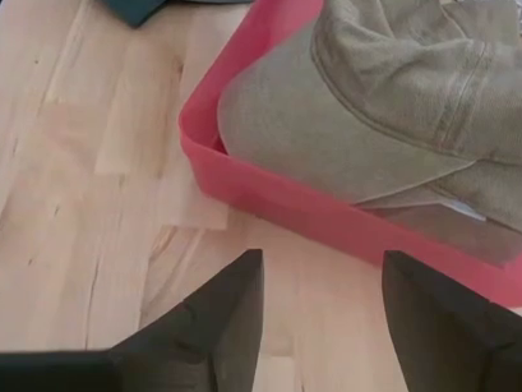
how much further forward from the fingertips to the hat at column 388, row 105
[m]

0.121 metres more.

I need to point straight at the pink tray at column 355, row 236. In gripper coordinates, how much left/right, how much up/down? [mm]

Go 30 millimetres to the right and 59 millimetres down.

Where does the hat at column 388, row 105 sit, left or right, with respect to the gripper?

That's right.

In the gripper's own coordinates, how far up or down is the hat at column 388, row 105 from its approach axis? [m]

In the gripper's own frame, the vertical correction needed to align with the hat at column 388, row 105 is 0.025 metres up.

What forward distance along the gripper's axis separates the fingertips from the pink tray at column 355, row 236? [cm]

Something like 13.8 centimetres.

